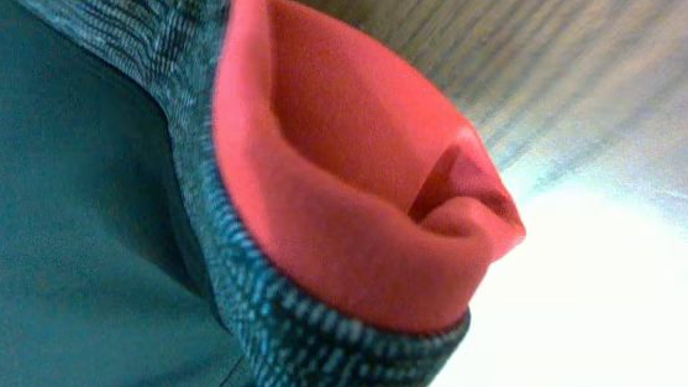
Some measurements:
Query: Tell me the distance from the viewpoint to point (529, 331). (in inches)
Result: 5.8
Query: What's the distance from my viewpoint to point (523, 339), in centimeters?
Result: 15.0
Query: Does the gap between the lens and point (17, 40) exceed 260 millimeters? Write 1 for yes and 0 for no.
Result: 0
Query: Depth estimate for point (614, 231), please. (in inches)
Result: 5.2
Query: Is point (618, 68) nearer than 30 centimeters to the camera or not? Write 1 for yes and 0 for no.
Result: 1
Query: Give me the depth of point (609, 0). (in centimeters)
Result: 11.1
